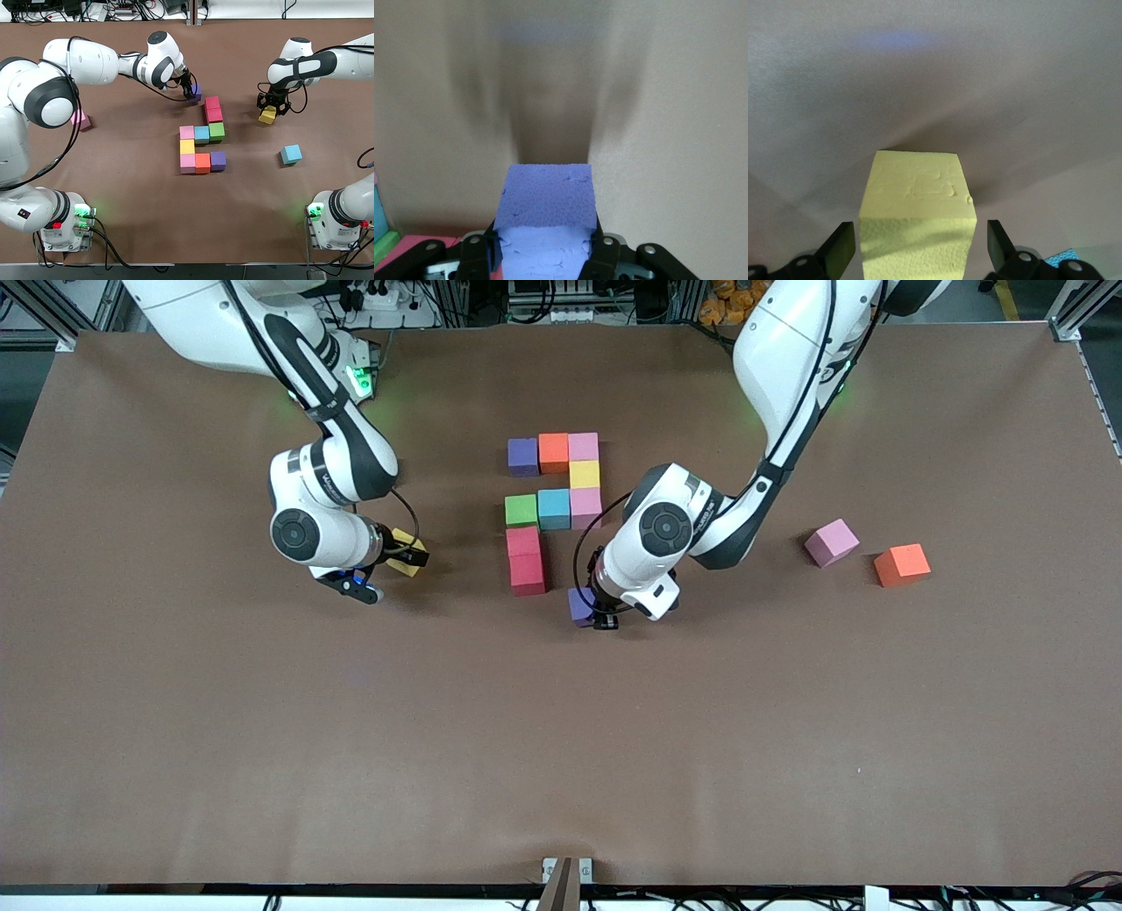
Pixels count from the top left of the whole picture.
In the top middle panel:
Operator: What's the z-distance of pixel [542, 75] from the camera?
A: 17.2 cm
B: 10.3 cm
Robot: A: 17.2 cm
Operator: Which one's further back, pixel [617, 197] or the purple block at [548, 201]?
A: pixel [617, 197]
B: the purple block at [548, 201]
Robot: A: pixel [617, 197]
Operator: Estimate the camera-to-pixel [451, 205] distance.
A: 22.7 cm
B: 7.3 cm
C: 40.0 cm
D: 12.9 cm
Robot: A: 22.7 cm
